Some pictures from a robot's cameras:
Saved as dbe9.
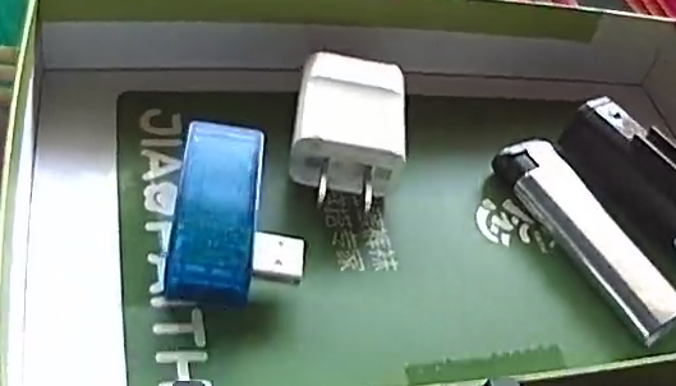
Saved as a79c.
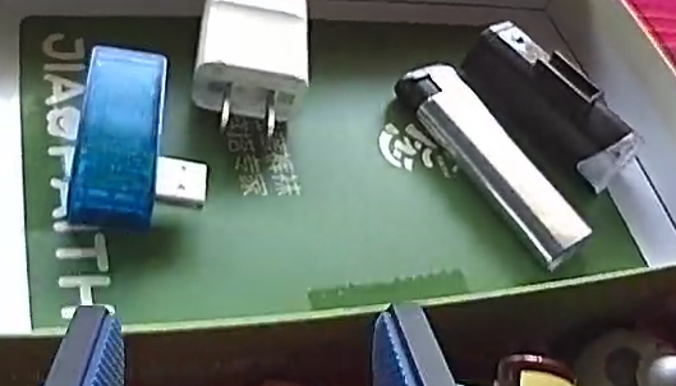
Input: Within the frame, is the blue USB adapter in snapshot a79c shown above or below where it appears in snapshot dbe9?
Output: above
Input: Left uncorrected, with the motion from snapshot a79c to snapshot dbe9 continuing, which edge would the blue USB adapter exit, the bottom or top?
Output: bottom
